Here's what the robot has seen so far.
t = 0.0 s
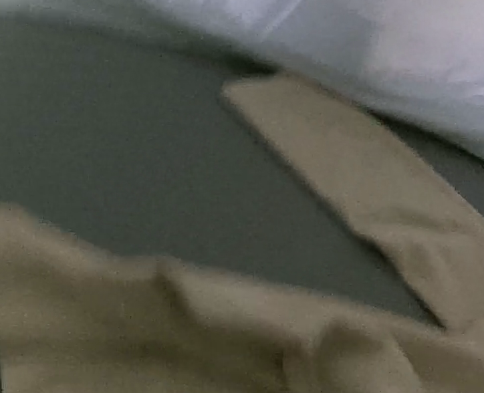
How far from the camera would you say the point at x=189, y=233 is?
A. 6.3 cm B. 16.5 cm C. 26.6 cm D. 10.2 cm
C
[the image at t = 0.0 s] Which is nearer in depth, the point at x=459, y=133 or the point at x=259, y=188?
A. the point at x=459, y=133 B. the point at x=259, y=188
B
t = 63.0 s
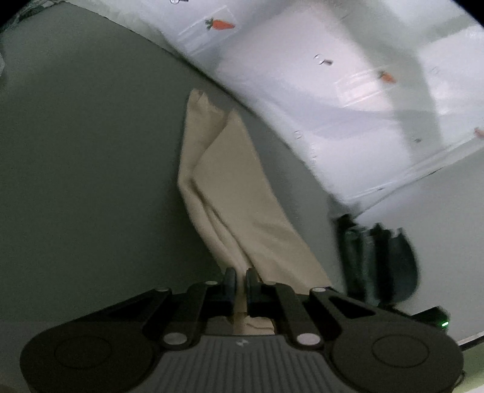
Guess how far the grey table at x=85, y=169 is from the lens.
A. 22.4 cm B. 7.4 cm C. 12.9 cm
A
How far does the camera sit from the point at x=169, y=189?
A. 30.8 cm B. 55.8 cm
A
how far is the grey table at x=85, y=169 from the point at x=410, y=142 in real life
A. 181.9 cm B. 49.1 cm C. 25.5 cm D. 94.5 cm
D
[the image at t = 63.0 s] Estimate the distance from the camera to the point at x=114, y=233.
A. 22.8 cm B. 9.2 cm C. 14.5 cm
A
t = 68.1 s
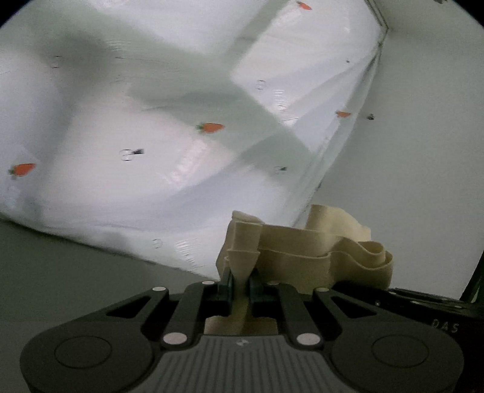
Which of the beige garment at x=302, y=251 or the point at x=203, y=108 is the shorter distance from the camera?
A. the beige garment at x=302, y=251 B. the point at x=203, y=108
A
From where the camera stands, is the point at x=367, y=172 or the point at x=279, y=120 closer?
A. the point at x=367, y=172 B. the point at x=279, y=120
B
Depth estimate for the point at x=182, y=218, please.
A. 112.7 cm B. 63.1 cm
B
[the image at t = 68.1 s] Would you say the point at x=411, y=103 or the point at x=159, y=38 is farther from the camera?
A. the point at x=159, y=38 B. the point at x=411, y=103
B
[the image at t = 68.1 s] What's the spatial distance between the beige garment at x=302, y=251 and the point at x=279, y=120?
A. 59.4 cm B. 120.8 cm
A
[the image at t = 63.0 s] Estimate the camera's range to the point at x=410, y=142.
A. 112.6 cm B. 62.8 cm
B
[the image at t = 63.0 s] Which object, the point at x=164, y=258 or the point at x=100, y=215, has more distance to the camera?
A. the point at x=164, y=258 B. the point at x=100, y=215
A
